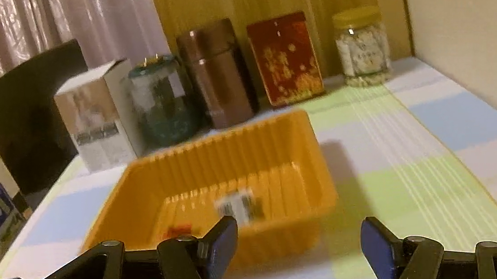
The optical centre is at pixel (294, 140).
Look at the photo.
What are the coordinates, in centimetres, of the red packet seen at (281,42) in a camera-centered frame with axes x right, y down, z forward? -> -3.1, -17.5, 57.0
